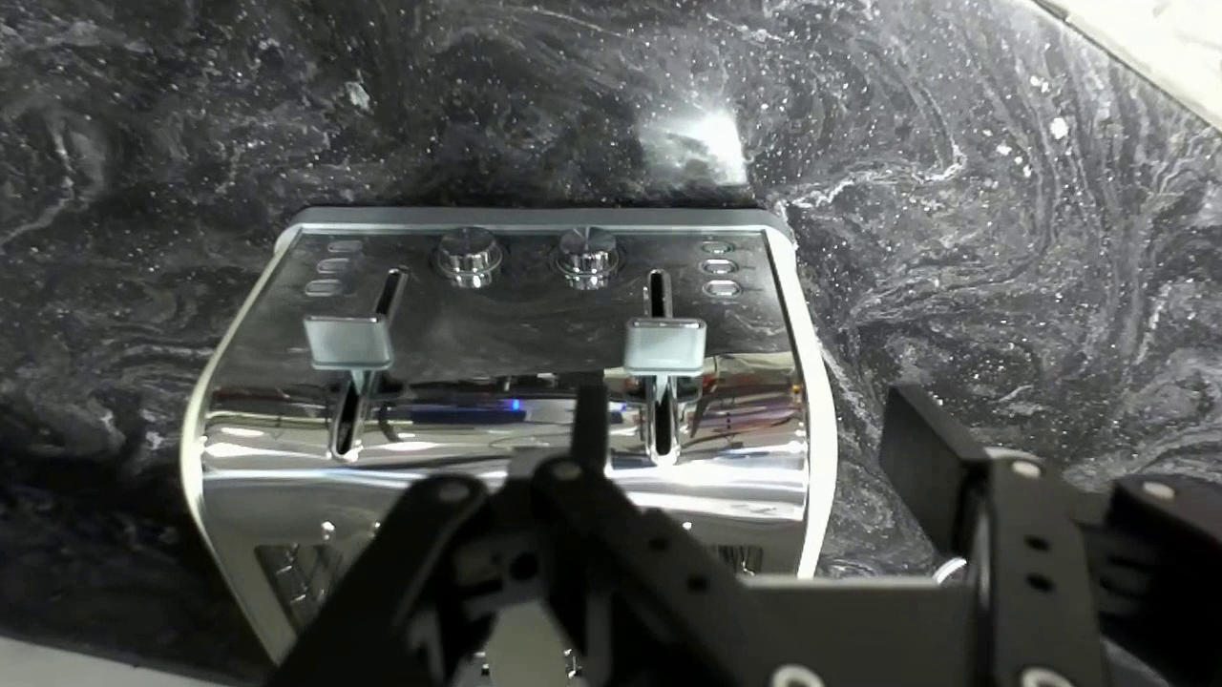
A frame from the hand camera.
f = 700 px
Operator: Fingers open to 0.015 metres. Is the knob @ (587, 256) too wide for them?
[1] No
[2] Yes
Robot: 2
Operator: Relative to the knob @ (587, 256), where is the button @ (723, 287) along the camera's left/right, up/down and forward/back axes?
[1] left by 0.063 metres; down by 0.014 metres; forward by 0.006 metres
[2] right by 0.063 metres; down by 0.014 metres; forward by 0.006 metres
Robot: 2
